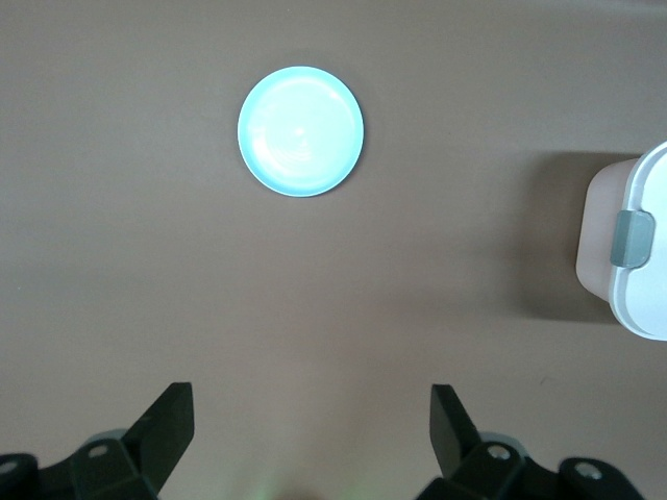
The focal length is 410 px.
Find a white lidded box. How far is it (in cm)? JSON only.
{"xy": [636, 251], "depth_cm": 45.5}
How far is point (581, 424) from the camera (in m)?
0.66
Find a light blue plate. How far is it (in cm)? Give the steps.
Pixel: (299, 132)
Edges: (300, 67), (300, 196)
Size in the image = 196 - 67 = 129 px
Physical size ≈ 18.6 cm
Distance from the camera = focal length * physical size / size in the image = 410 * 18.6 / 129 = 59.1 cm
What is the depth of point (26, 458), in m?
0.10
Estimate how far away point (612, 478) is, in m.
0.09
